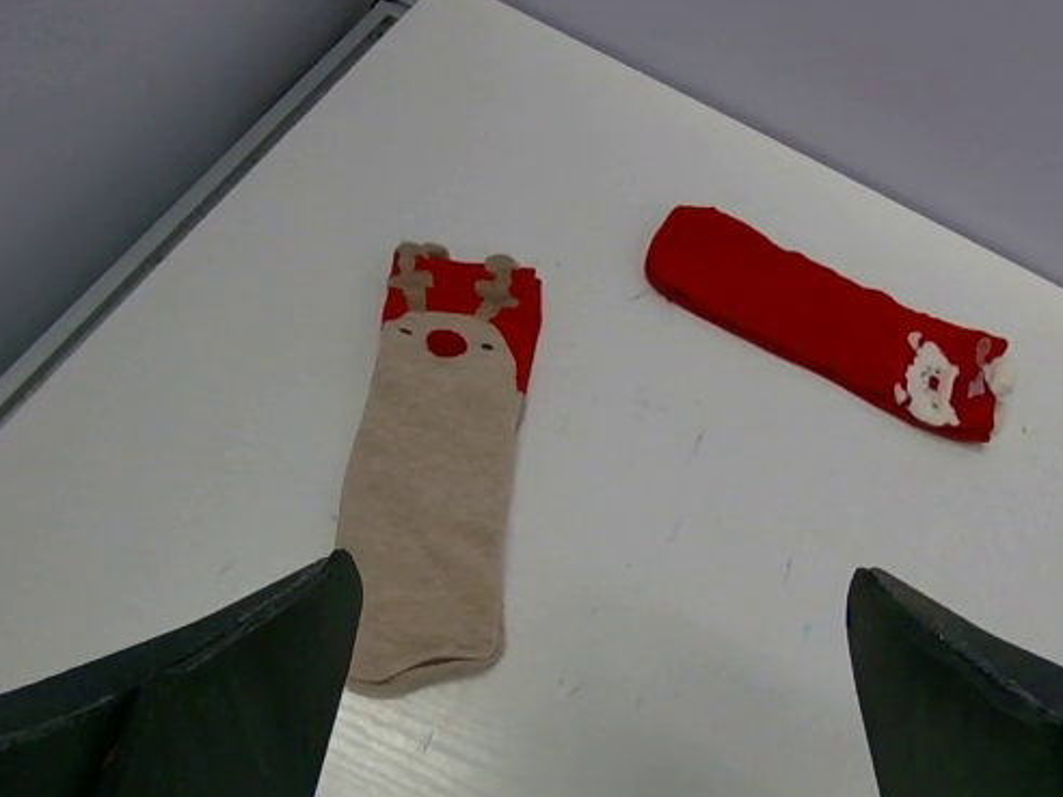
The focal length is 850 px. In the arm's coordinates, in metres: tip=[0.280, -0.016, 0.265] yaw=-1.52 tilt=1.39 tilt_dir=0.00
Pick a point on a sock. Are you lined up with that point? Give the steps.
Sock: pixel (930, 370)
Spot straight below the gripper: (457, 795)
Error right in the image ~ 0.261 m
Error up in the image ~ 0.262 m
Image right, in the arm's axes = (cos(yaw), sin(yaw)) = (cos(-1.52), sin(-1.52)) = (0.051, -0.999)
Image up, in the arm's axes = (-sin(yaw), cos(yaw)) = (0.999, 0.051)
Move = error right * image right + error up * image up = 0.261 * (0.051, -0.999) + 0.262 * (0.999, 0.051) = (0.275, -0.247) m
New position = tip + move = (0.280, -0.016) + (0.275, -0.247) = (0.555, -0.263) m
Length of the move = sqrt(0.275**2 + (-0.247)**2) = 0.370 m
Lined up (within 0.02 m)? 0.370 >= 0.02, so no
